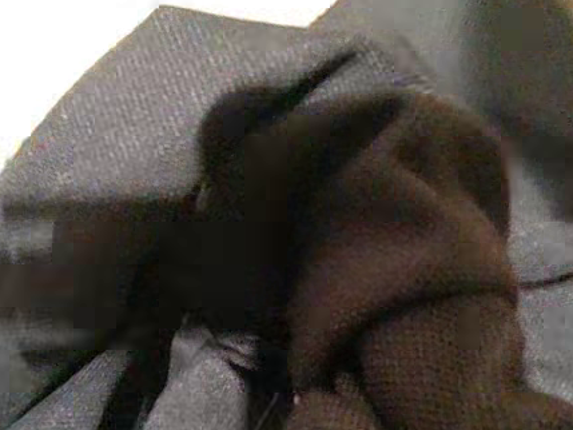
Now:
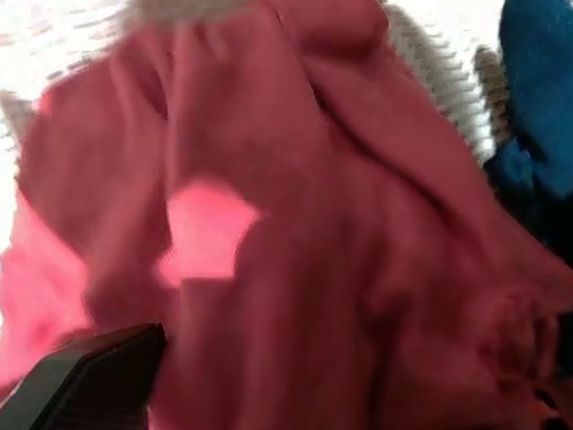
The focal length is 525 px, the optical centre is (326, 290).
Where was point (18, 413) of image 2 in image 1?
on the gripper
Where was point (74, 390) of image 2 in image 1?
on the gripper
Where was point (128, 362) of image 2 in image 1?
out of view
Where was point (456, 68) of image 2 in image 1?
out of view
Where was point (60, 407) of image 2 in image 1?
on the gripper
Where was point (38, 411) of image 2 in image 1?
on the gripper
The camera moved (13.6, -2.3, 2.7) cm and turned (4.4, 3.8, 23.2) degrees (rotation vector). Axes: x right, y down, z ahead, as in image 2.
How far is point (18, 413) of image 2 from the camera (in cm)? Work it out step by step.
Same point in image 1: it moves with the camera, so can't triangulate
Depth ≈ 7.2 cm
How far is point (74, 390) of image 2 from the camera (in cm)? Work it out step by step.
Same point in image 1: it moves with the camera, so can't triangulate
Depth ≈ 7.8 cm
